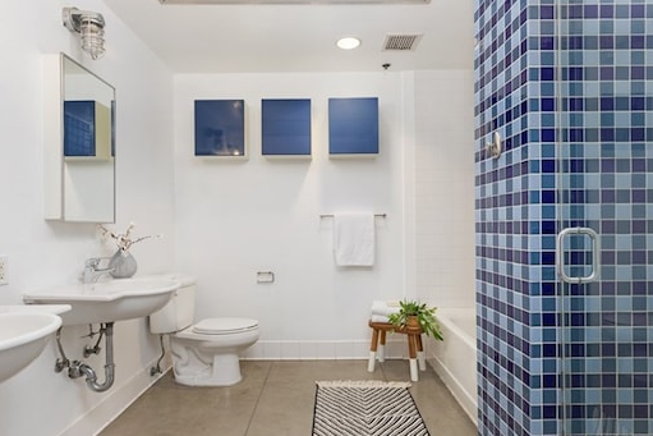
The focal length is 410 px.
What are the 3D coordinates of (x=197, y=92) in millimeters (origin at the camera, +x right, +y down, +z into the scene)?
(-1049, -1012, 3384)

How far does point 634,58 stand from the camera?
4.08 feet

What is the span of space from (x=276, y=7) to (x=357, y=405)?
232 centimetres

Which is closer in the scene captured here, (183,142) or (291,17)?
(291,17)

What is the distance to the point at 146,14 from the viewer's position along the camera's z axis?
241 cm

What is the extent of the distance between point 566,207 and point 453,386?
1.76 meters

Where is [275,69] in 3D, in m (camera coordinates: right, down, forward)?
(-0.41, -1.17, 3.31)

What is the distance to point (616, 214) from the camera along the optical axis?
1250mm

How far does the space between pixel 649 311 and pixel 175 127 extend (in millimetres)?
3222

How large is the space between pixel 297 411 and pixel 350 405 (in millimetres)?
318

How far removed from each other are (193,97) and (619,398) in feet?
10.7

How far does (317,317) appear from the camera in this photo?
333 cm

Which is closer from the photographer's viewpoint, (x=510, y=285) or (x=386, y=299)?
(x=510, y=285)

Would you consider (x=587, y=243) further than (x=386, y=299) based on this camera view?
No

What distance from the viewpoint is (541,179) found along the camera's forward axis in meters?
1.27

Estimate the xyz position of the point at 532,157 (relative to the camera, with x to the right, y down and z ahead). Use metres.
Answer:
(0.63, -0.18, 1.28)

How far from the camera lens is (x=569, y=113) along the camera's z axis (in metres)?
1.27

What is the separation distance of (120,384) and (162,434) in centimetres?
48

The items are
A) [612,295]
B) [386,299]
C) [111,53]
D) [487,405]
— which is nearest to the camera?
[612,295]

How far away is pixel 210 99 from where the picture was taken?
3368 mm

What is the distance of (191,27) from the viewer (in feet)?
8.42

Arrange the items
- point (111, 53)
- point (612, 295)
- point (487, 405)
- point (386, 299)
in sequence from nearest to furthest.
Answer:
point (612, 295), point (487, 405), point (111, 53), point (386, 299)

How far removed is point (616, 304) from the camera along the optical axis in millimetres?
1242
